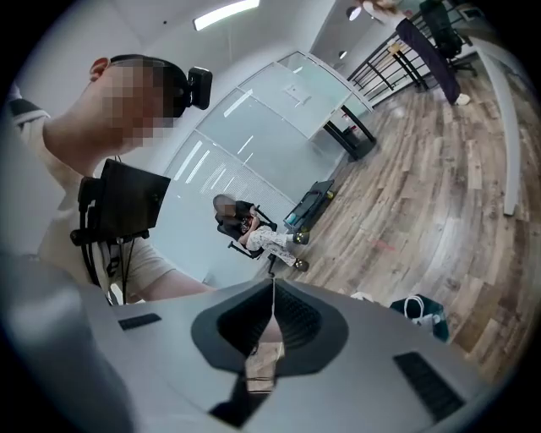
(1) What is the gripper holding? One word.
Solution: Nothing
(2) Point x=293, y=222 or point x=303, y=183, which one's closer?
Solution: point x=293, y=222
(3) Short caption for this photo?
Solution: Gripper view of an office room
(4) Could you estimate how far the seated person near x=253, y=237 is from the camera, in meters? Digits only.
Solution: 1.39
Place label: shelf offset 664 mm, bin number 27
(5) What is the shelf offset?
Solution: The shelf offset is 664 mm.
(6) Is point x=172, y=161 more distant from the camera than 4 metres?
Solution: No
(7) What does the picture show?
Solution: A tilted fisheye view from a gripper shows a person wearing a head-mounted device up close, someone sitting in a chair by glass panels, and a wood-look floor.
